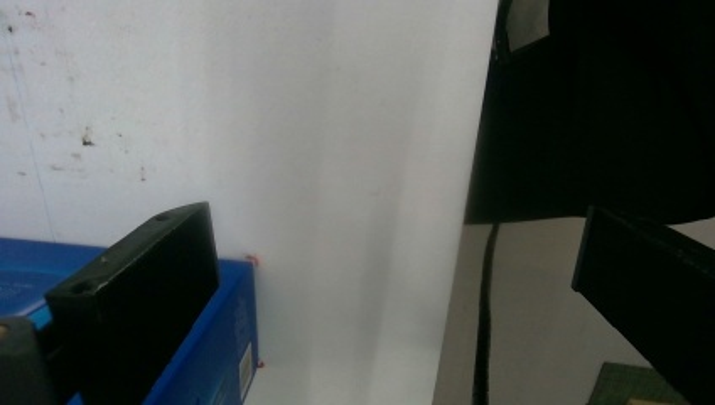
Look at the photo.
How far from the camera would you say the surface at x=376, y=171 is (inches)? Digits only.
9.5

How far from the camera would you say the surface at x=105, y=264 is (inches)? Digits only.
2.7

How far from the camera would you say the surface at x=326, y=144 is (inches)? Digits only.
9.4

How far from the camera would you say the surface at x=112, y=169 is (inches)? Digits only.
9.9

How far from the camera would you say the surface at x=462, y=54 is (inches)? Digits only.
8.6

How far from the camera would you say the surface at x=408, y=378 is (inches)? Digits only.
11.6

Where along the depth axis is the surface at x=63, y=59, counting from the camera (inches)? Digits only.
9.0

